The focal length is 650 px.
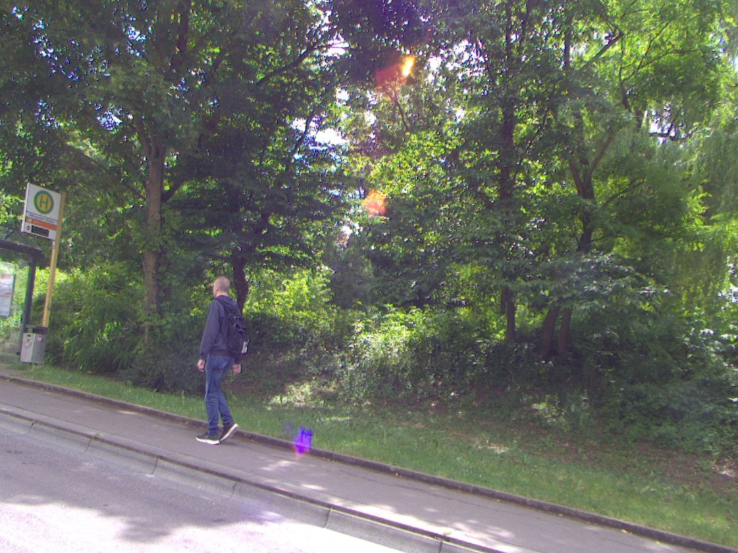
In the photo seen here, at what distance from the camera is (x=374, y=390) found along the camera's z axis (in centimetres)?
1331

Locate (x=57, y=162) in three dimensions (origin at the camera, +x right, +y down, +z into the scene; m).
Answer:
(-7.58, -2.69, 15.50)

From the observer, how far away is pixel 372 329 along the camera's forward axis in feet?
58.1

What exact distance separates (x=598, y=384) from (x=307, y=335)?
7.02 metres

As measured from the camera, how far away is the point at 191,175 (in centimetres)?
1457

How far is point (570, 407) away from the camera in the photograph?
12093 millimetres

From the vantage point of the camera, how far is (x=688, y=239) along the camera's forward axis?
43.1ft

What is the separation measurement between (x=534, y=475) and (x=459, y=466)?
0.96 metres

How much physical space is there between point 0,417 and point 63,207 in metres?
6.22

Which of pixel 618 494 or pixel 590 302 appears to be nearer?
pixel 618 494

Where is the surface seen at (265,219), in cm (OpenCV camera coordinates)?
(-274, -141, 1710)

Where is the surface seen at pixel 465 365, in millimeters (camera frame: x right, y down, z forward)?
(1995, 1828, 13770)

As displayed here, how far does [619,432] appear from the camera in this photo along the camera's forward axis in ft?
36.5

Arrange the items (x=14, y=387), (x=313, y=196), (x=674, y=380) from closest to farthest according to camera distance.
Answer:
(x=14, y=387)
(x=674, y=380)
(x=313, y=196)

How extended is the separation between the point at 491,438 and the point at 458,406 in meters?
1.48

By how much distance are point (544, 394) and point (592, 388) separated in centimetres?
93

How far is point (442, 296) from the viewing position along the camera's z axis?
24056mm

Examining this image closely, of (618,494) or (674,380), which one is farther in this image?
(674,380)

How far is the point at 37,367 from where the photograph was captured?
11742 millimetres

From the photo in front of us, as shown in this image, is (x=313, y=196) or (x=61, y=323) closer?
(x=61, y=323)

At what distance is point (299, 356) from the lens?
15.2 meters

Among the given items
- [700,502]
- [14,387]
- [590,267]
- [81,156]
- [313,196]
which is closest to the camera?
[700,502]

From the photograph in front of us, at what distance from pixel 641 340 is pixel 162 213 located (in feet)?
29.5
